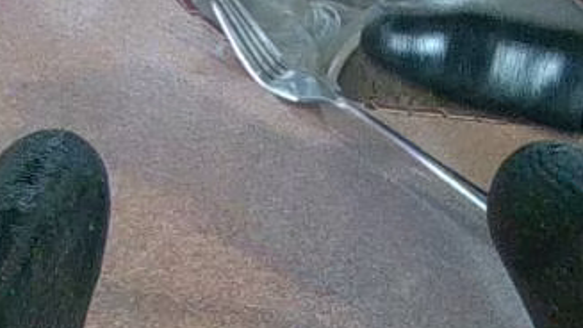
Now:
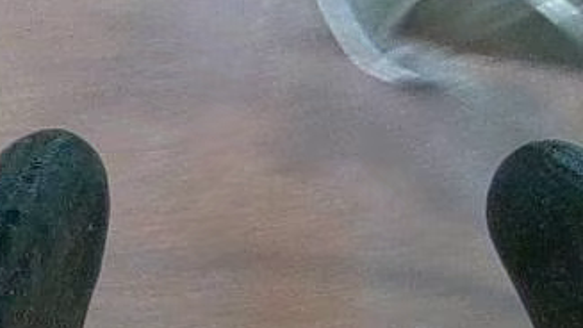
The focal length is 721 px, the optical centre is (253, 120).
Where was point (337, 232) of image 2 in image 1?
[263, 286]
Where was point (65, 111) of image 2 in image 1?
hidden
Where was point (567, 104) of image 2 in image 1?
[488, 149]
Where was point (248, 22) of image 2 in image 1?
[183, 83]
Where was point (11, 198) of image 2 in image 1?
on the gripper
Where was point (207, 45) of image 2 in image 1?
[143, 108]
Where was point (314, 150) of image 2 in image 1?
[243, 207]
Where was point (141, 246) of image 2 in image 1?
hidden
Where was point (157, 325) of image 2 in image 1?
out of view
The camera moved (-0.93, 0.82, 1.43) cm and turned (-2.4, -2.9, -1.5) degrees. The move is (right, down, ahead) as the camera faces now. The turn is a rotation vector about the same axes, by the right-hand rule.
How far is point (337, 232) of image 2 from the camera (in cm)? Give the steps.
In image 1: (263, 286)
Lens distortion: small
With the camera's turn undone = (263, 286) rotated by (2.4, 2.9, 1.5) degrees = (295, 255)
Disparity in x = 295 - 337 = -42 px
Pixels from centre = 295 - 253 = 42 px
Depth = (focal length · move right - pixels from centre · move ahead) / disparity = (721 · (-0.93) - 42 · 1.43) / (-42) = (-670.53 - 60.06) / (-42) = -730.59 / (-42) = 17.4 cm
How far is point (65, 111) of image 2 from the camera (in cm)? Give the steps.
In image 1: hidden, so can't triangulate
Estimated depth ≈ 17.0 cm
